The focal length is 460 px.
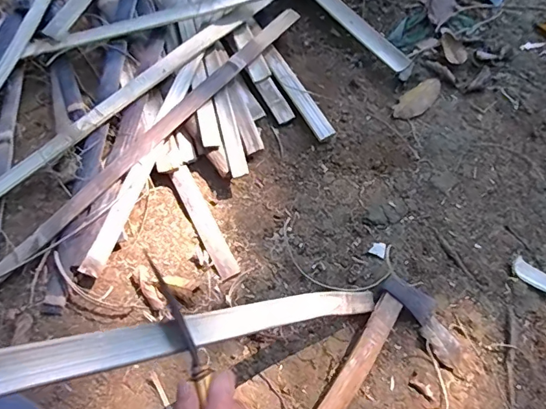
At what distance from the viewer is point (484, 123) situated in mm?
871

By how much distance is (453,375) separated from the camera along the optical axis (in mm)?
647

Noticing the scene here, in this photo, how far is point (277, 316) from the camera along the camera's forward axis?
0.544m

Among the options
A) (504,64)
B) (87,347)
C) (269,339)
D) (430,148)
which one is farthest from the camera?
(504,64)

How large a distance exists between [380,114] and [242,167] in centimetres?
28.7

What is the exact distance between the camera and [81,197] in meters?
0.760

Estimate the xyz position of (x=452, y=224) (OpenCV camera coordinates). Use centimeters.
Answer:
(30.5, 3.6, 76.8)

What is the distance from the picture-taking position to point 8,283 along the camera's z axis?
71.3cm

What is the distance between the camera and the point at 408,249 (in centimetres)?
74.3

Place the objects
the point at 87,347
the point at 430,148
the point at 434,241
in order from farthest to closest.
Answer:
1. the point at 430,148
2. the point at 434,241
3. the point at 87,347

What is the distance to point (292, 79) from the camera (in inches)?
35.09

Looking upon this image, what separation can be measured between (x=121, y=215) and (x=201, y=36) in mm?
381

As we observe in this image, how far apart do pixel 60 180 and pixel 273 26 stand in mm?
479

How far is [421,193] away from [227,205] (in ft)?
1.108

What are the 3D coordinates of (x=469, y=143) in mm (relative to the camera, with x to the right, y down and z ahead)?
(364, -110, 849)

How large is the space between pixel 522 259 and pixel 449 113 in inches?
12.07

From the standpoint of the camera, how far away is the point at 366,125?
2.845 feet

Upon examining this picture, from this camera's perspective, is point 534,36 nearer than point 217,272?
No

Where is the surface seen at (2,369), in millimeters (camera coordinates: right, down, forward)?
(-186, 114, 313)

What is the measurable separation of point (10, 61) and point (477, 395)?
983mm

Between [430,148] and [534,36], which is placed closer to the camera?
[430,148]

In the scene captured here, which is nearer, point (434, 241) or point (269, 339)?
point (269, 339)

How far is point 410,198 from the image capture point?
0.790 meters
